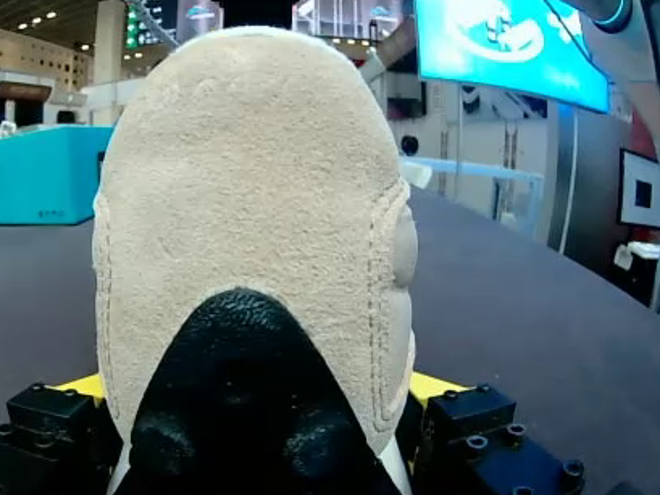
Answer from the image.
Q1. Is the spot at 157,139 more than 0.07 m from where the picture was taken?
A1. nope

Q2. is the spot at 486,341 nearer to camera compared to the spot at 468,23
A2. yep

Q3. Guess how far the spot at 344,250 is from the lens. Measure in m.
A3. 0.061 m

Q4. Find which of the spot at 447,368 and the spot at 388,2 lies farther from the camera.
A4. the spot at 388,2

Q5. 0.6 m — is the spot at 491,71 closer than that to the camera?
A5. nope

